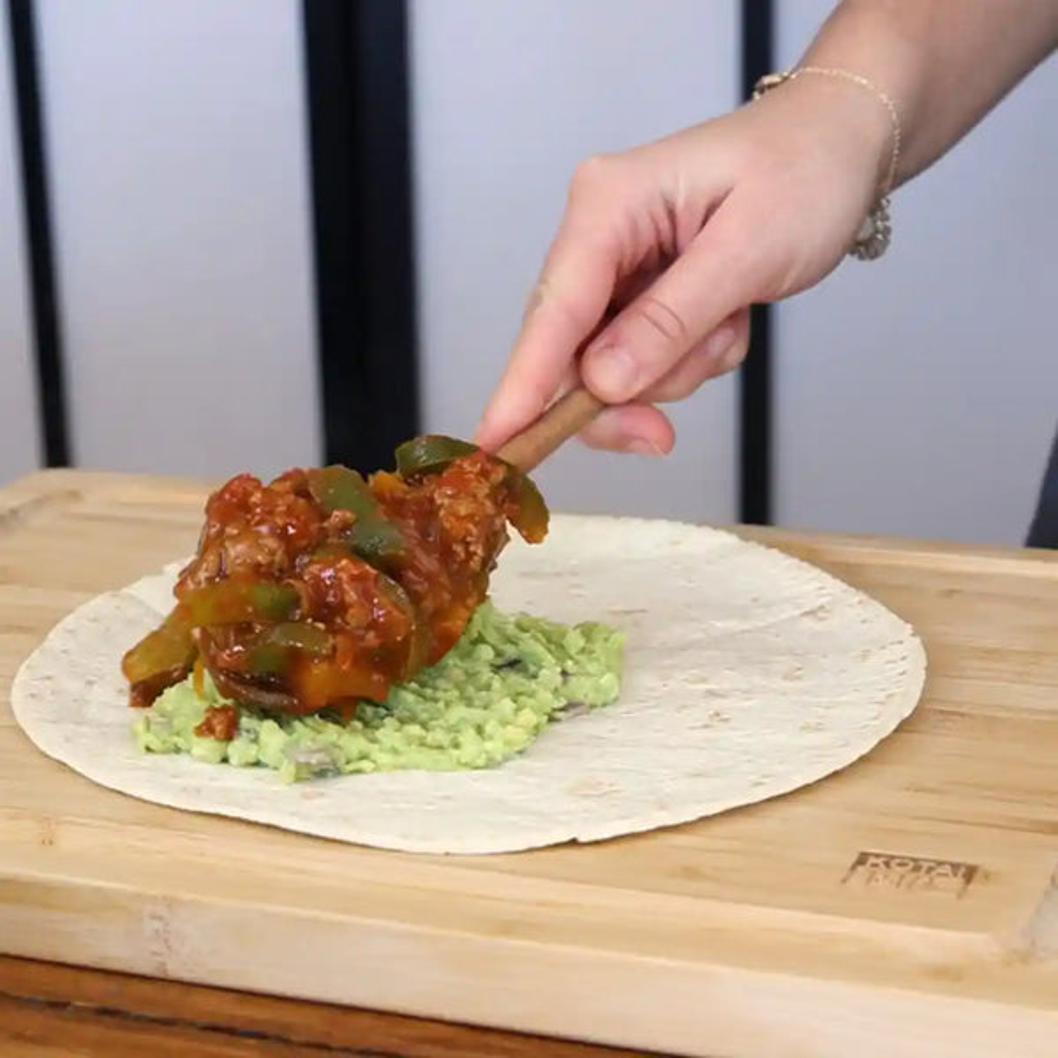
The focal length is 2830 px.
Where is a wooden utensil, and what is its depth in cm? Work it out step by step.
Pixel: (551, 429)
Endpoints: (506, 461), (596, 397)
Span in the image = √((596 − 506)² + (461 − 397)²) = 110 px
True span ≈ 3.1 cm
Depth = focal length × true span / span in the image = 2830 × 3.1 / 110 = 79.8 cm
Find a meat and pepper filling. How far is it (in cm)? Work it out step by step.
Pixel: (337, 581)
Endpoints: (129, 683), (531, 485)
Span in the image = √((531 − 129)² + (683 − 485)²) = 448 px
True span ≈ 11.5 cm
Depth = focal length × true span / span in the image = 2830 × 11.5 / 448 = 72.6 cm
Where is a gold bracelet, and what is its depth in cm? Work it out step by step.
Pixel: (880, 210)
Endpoints: (817, 67), (887, 247)
Span in the image = √((887 − 817)² + (247 − 67)²) = 193 px
True span ≈ 6.0 cm
Depth = focal length × true span / span in the image = 2830 × 6.0 / 193 = 88.0 cm
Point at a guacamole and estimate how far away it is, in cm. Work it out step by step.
Pixel: (417, 711)
Endpoints: (141, 750), (621, 662)
Span in the image = √((621 − 141)² + (750 − 662)²) = 488 px
True span ≈ 12.7 cm
Depth = focal length × true span / span in the image = 2830 × 12.7 / 488 = 73.6 cm
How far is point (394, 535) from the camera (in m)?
0.73
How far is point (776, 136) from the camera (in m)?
0.82
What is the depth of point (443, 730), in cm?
72.5
